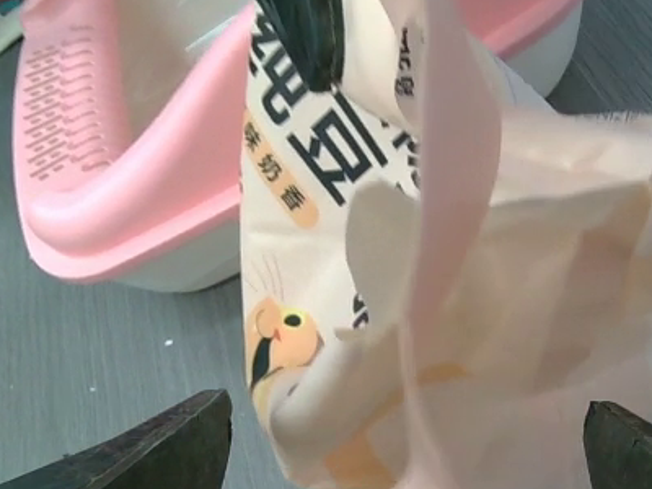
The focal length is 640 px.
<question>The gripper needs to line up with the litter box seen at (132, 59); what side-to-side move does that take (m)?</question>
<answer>left 0.204</answer>
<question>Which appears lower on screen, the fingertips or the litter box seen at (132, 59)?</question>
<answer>the fingertips</answer>
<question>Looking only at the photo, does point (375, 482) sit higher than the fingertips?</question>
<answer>no</answer>
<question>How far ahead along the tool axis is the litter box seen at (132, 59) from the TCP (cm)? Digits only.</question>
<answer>36.4</answer>
